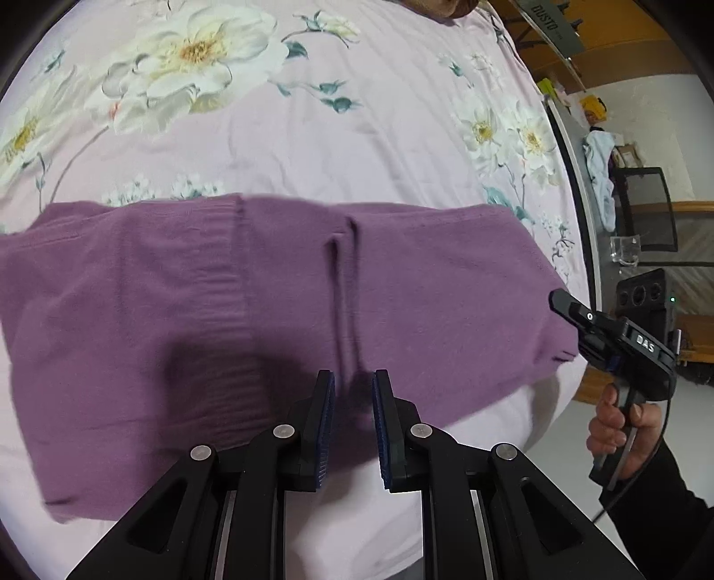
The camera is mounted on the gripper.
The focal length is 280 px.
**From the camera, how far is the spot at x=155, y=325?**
roughly 0.124 m

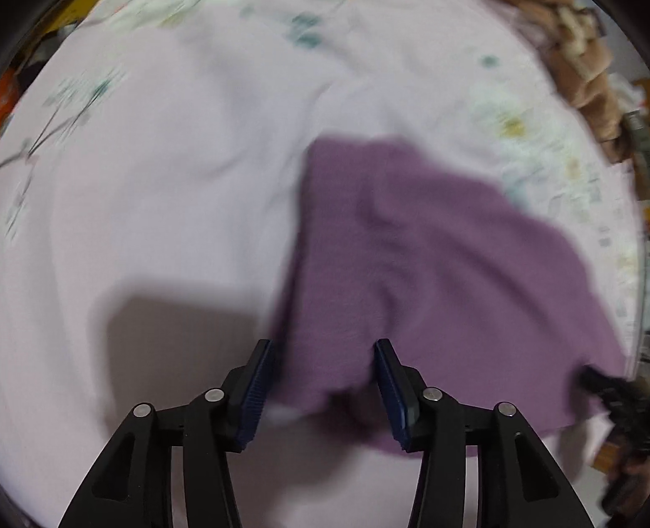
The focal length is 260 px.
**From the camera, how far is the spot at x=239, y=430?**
roughly 0.063 m

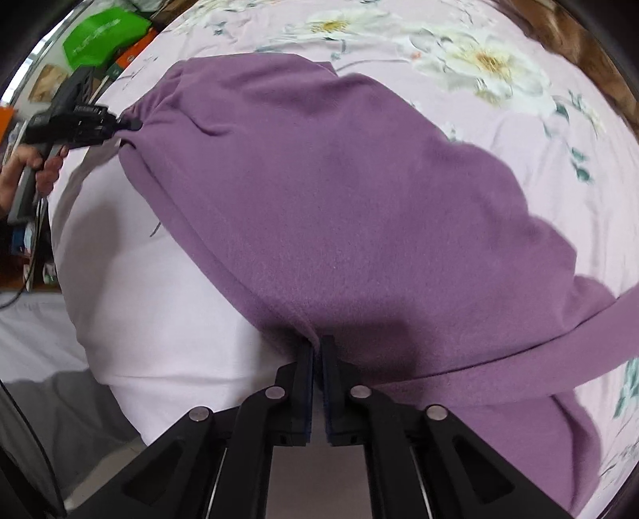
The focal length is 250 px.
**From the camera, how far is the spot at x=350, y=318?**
roughly 0.113 m

